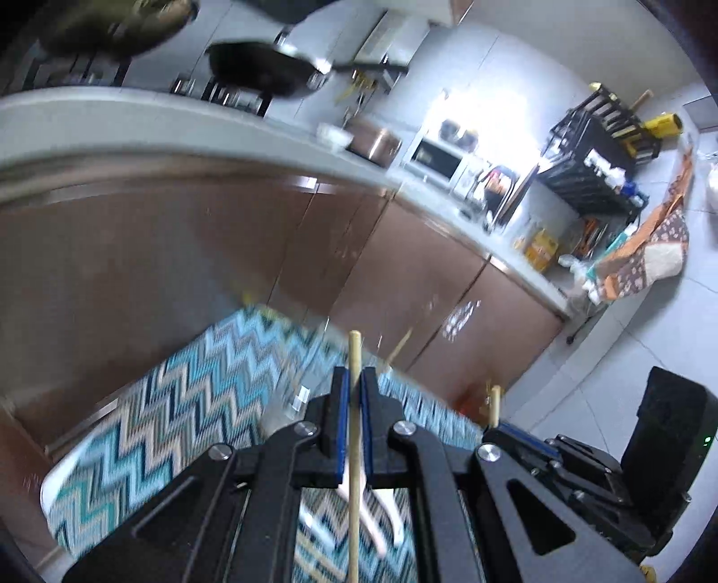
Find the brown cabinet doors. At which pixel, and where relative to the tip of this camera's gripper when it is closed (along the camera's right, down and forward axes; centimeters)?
(202,251), offset (-20.0, -10.1, 18.9)

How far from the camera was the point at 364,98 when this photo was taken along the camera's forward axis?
130.4 cm

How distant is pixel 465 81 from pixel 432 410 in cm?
173.2

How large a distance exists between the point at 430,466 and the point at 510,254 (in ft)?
3.476

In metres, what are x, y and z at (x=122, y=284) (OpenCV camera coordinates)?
(-0.248, -0.019, 0.216)

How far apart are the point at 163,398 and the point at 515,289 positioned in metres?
1.121

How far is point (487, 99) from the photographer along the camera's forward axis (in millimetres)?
1153

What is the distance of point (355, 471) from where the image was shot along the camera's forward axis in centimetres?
11.7

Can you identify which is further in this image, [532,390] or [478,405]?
[478,405]

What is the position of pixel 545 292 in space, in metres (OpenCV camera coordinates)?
(0.749, -0.038, 0.895)

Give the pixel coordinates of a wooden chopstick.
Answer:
[355,404]

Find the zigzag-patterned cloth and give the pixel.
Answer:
(180,404)

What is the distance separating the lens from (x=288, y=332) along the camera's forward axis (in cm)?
52.3

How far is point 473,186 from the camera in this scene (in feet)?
4.306

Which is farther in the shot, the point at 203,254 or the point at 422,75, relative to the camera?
the point at 422,75

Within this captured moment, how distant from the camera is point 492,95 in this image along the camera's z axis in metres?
1.129

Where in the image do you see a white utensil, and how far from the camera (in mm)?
(394, 513), 295 mm

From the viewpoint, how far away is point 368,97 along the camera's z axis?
1.324 metres

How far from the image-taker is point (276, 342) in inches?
19.31

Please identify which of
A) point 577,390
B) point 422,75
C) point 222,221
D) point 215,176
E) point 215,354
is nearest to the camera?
point 215,176

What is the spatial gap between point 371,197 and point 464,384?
89.0 centimetres
